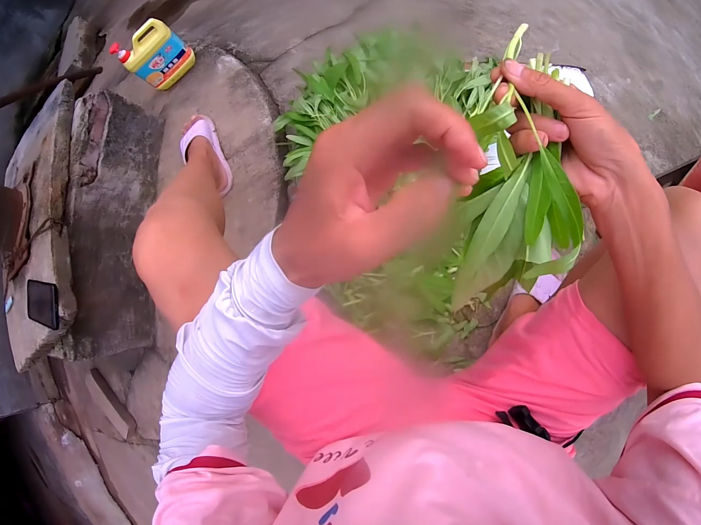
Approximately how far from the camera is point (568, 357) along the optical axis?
0.932ft

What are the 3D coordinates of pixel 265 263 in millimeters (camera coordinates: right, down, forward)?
(-49, 0, 186)

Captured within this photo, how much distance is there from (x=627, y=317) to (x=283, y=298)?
0.897 feet

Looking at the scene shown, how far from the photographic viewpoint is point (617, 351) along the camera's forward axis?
24.5cm

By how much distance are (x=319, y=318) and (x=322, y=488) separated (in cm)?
19.6

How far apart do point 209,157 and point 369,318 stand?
0.456 m

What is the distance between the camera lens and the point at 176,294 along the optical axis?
270 mm

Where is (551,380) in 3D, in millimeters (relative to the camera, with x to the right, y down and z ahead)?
(215, 131, 296)

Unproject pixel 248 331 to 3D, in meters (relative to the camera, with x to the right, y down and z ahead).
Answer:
(-0.064, 0.042, 0.196)

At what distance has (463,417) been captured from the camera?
1.111 ft

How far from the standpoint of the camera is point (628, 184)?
0.492 ft

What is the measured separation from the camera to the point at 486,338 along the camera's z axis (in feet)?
1.963

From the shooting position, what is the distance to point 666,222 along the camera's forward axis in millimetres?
145

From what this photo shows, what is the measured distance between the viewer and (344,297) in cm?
65.2

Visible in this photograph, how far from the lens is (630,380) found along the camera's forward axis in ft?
0.789
